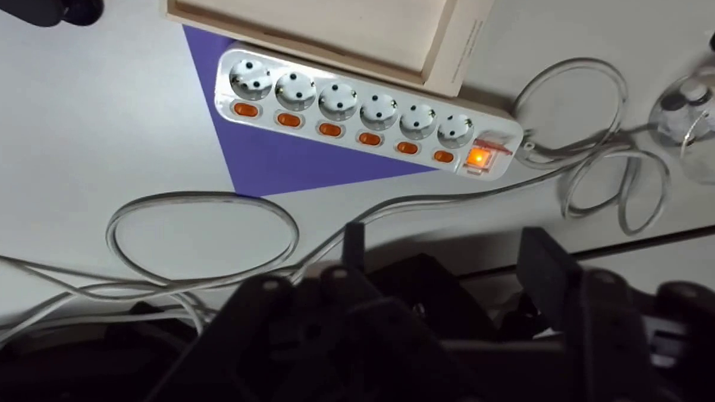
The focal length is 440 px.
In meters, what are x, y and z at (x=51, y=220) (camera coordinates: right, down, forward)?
(-0.353, 0.023, 0.512)

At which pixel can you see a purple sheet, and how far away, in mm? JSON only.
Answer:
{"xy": [269, 156], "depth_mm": 492}

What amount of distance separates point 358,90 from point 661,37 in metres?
0.331

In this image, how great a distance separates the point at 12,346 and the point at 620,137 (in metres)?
0.832

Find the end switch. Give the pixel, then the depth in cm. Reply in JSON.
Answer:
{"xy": [478, 157], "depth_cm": 47.2}

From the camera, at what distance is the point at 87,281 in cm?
56.3

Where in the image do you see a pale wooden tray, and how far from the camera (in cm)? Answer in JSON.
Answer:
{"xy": [447, 72], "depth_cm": 43.0}

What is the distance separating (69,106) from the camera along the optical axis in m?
0.444

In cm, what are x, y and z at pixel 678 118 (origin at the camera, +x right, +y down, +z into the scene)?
(36.3, -9.3, 48.7)

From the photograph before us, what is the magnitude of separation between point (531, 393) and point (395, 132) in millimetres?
381

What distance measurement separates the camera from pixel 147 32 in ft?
1.357

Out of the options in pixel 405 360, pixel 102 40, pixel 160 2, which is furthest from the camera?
pixel 102 40

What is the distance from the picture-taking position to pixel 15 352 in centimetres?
60.1

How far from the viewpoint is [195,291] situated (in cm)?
58.6

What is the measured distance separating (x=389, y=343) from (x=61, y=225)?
1.818ft

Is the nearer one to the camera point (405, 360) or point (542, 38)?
point (405, 360)

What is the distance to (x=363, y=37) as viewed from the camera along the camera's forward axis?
1.402 feet

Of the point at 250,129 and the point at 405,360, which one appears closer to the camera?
the point at 405,360

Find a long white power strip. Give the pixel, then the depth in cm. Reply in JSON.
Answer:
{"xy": [317, 118], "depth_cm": 43.4}

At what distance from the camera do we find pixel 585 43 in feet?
1.496

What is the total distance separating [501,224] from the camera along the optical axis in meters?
0.577
